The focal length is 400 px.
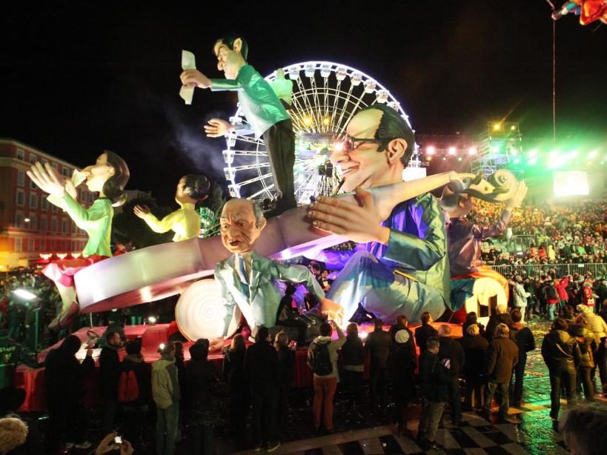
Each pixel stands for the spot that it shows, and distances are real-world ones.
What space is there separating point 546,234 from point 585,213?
9.71m

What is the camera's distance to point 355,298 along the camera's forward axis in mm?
5816

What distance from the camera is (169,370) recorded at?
12.9 feet

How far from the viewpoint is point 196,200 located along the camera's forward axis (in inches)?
273

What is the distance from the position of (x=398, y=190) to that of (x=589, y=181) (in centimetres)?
4456

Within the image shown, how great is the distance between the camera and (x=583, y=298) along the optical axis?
38.1 ft

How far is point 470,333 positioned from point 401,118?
3493mm

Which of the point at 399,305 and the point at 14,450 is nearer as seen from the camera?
the point at 14,450

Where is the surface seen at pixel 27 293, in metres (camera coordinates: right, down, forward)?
(-5.54, 1.32, 7.94)

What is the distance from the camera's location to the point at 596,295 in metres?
12.6

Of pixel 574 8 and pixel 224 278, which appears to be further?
pixel 574 8

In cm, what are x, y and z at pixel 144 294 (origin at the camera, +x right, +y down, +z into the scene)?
(-230, 97, 572)

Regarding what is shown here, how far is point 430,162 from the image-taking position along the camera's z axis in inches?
1487

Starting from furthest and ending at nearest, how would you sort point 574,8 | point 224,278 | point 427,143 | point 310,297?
1. point 427,143
2. point 574,8
3. point 310,297
4. point 224,278

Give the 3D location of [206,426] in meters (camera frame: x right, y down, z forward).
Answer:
(-0.93, 1.90, 3.80)

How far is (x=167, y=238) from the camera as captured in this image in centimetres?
2630

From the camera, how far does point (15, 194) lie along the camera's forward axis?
1437 inches

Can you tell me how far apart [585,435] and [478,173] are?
6.10 meters

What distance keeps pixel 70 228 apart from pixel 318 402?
49150 millimetres

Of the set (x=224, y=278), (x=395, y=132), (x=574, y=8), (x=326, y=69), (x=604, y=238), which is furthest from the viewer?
(x=604, y=238)

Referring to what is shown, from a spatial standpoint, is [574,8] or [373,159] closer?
[373,159]

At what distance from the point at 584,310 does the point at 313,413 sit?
4287 mm

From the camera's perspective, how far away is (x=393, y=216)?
6381mm
